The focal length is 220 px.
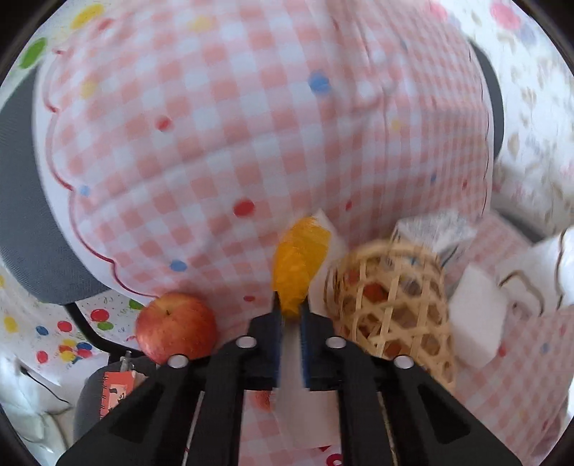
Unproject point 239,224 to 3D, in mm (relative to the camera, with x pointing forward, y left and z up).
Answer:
(158, 36, 15)

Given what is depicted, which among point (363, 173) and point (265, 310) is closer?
point (363, 173)

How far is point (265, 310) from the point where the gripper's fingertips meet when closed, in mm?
114

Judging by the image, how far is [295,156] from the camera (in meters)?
0.138

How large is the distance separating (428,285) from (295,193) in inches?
4.28

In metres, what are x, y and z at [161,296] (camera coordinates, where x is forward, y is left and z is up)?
(0.185, 0.124, -0.051)

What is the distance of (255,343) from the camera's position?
0.078 meters

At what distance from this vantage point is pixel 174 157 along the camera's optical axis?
0.389 ft

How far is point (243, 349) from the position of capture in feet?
0.243

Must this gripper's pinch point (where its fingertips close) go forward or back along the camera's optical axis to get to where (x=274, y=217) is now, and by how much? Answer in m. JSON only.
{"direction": "forward", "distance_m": 0.032}

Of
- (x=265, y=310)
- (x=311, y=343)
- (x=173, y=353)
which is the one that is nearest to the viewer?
(x=311, y=343)

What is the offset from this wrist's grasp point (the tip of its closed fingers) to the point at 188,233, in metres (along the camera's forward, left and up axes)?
(0.021, 0.074, 0.043)

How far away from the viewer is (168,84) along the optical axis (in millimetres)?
95

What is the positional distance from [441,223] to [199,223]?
201 millimetres

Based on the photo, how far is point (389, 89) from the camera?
13.9cm

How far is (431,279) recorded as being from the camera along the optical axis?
0.114 meters

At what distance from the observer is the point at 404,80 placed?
5.48 inches

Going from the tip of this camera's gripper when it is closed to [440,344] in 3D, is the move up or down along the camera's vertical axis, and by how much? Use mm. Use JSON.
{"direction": "down", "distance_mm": 18}

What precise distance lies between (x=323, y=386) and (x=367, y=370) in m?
0.017

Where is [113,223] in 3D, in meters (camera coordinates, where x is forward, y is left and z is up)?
(0.126, 0.131, 0.015)

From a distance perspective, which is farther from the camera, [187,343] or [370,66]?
[187,343]

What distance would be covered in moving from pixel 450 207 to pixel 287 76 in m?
0.295

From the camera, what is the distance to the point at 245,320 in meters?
0.227

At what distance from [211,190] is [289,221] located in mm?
63

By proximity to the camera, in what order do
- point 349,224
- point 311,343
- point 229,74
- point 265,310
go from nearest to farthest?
point 311,343 < point 229,74 < point 349,224 < point 265,310

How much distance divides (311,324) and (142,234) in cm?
13.6

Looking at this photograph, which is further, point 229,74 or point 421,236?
point 421,236
